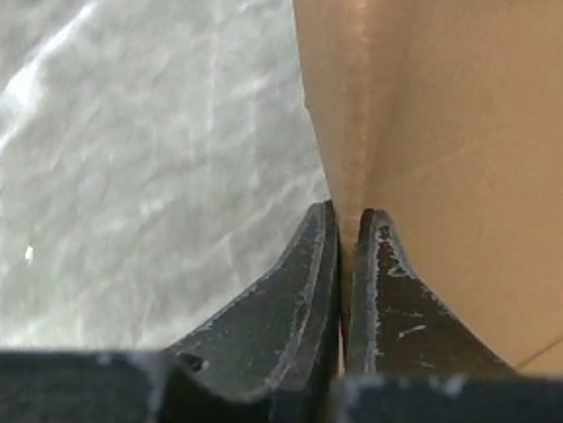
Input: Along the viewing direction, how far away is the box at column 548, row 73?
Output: The depth is 6.8 in.
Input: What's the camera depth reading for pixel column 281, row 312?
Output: 3.7 in from the camera.
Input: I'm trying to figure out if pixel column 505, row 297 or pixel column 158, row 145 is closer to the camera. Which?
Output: Pixel column 505, row 297 is nearer.
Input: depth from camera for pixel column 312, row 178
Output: It's 10.8 in away.
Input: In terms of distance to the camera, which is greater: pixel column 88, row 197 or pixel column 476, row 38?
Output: Pixel column 88, row 197, I'd say.
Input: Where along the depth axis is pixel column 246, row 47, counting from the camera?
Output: About 11.3 in from the camera.
